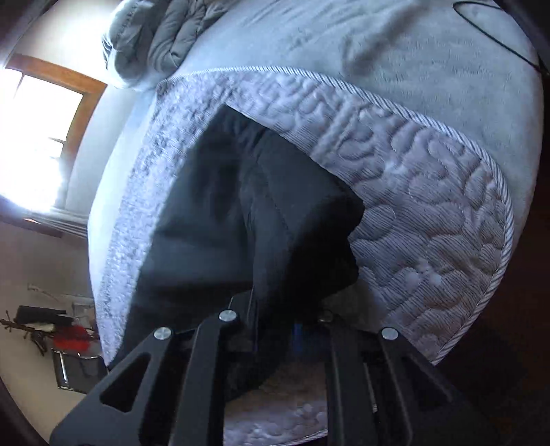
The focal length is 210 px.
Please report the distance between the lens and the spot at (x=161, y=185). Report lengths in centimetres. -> 32.8 centimetres
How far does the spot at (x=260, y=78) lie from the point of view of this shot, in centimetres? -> 21.1 centimetres
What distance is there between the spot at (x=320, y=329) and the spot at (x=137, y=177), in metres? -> 0.629 metres
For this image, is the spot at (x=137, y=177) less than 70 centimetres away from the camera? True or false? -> True
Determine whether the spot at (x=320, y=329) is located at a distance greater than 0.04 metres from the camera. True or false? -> True
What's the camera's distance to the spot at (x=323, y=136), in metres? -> 0.156 metres
